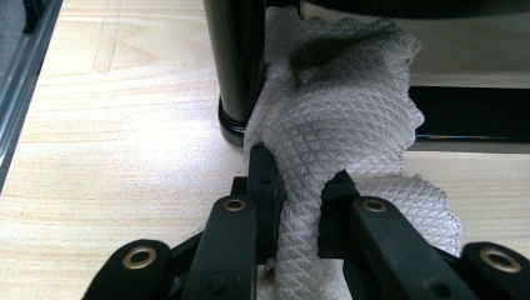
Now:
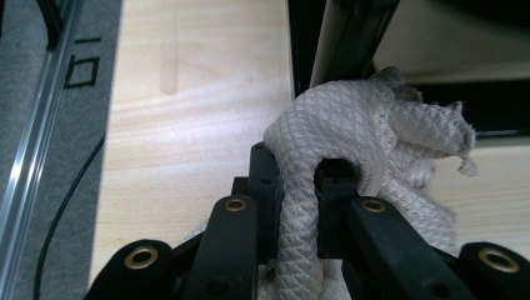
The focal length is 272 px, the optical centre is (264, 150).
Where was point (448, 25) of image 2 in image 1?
hidden
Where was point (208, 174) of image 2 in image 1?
[126, 153]
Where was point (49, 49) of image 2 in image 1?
[26, 32]
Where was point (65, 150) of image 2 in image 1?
hidden
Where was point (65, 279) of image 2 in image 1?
hidden
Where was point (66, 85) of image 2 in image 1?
hidden
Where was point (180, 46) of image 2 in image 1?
[121, 27]
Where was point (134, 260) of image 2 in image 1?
on the gripper
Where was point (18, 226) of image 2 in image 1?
out of view
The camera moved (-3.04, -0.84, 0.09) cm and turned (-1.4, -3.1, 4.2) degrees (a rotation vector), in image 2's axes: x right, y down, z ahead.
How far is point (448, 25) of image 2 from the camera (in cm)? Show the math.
In image 1: hidden, so can't triangulate
Depth by eye ≈ 14.9 cm
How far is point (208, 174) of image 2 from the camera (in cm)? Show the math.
In image 1: (126, 153)
Lens distortion: small
Without the rotation = (126, 153) rotated by (1.4, 3.1, -4.2) degrees = (144, 156)
Parallax in x = 144 − 208 = -64 px
Pixels from centre = 144 − 264 = -120 px
Depth = (focal length × move right − pixels from centre × move ahead) / parallax = (272 × (-3.04) − (-120) × 0.09) / (-64) = (-826.88 − (-10.8)) / (-64) = -816.08 / (-64) = 12.8 cm
